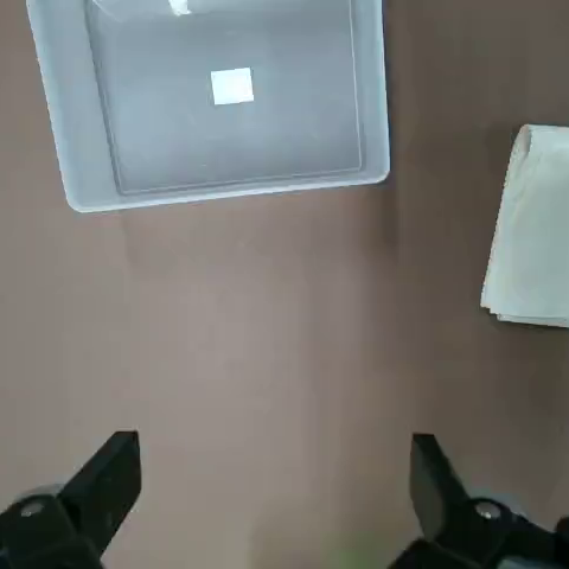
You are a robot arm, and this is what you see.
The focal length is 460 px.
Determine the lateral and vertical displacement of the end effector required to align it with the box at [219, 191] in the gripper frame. The in-plane displacement from the gripper axis to the box at [219, 191] amounts to 3.3 inches left and 4.4 inches up.
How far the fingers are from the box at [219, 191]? Straight-line range from the fingertips to the box at [219, 191]: 14.6 inches.
